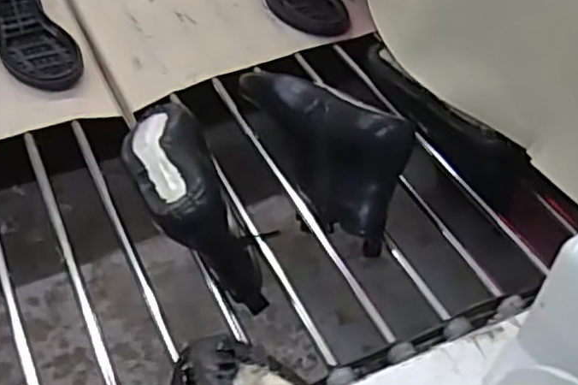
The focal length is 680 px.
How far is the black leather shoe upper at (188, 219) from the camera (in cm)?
66.4
